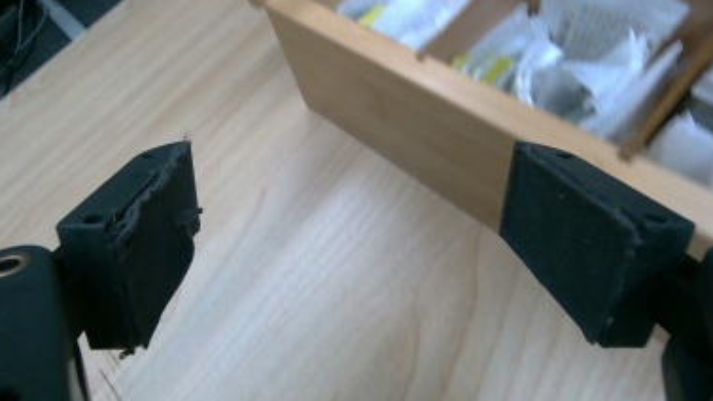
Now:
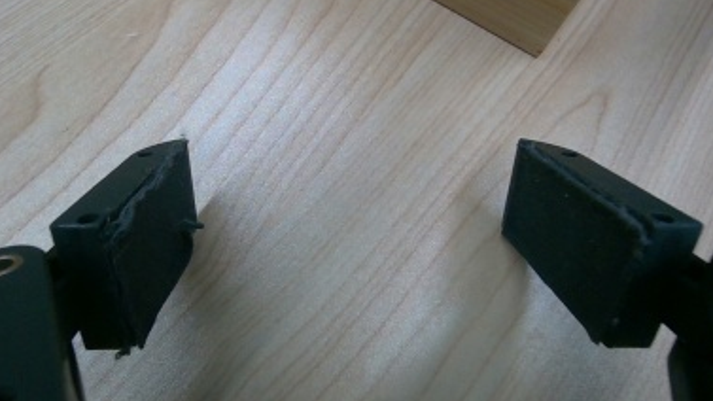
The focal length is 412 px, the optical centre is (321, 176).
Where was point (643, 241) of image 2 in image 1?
on the gripper
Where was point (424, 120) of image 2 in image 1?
out of view
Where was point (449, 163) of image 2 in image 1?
out of view
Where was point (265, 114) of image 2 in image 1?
out of view
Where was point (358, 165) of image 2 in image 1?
out of view
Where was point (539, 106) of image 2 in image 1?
out of view
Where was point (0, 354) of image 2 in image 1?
on the gripper
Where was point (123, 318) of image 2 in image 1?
on the gripper
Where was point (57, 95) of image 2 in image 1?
out of view
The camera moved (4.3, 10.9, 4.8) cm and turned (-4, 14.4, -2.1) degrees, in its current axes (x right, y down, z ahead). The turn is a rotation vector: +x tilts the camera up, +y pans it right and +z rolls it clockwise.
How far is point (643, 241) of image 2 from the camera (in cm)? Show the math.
In image 1: it moves with the camera, so can't triangulate
Estimated depth ≈ 5.6 cm
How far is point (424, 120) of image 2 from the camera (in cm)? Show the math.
In image 1: out of view, so can't triangulate
Estimated depth ≈ 11.4 cm
